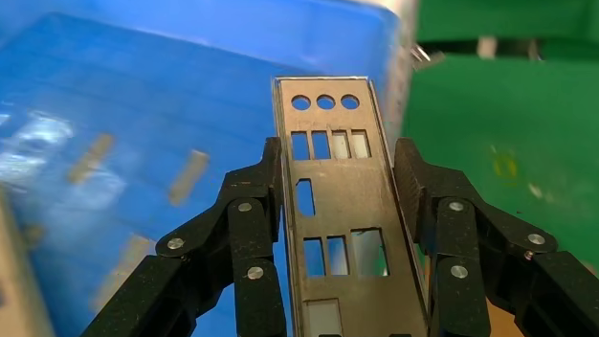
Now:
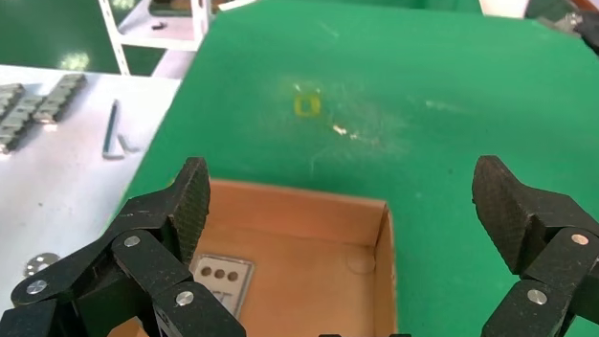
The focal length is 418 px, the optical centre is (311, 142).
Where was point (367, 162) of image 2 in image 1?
[564, 223]
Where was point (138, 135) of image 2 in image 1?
hidden
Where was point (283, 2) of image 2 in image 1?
[467, 60]
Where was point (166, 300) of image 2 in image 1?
on the gripper
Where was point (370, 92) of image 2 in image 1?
[559, 156]
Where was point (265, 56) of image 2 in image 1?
[461, 118]
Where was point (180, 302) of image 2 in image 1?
on the gripper
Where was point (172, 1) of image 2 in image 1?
hidden
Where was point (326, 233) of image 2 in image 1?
hidden
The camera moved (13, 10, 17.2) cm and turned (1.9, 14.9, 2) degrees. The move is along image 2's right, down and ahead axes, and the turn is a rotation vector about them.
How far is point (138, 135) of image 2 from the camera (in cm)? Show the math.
Same point in image 1: hidden, so can't triangulate
Depth by eye ≈ 57.5 cm
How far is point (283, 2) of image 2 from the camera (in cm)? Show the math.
Same point in image 1: (467, 60)
Lens distortion: small
Corrected for the turn = (467, 60) rotated by (-1.9, -14.9, -2) degrees = (349, 75)
Disparity in y = 75 − 2 = 73 px
Pixels from centre = 75 − 142 = -67 px
Depth = (focal length × move down − pixels from centre × move ahead) / disparity = (418 × 10 − (-67) × 17.2) / 73 = (4180 − (-1152.4)) / 73 = 5332.4 / 73 = 73.0 cm
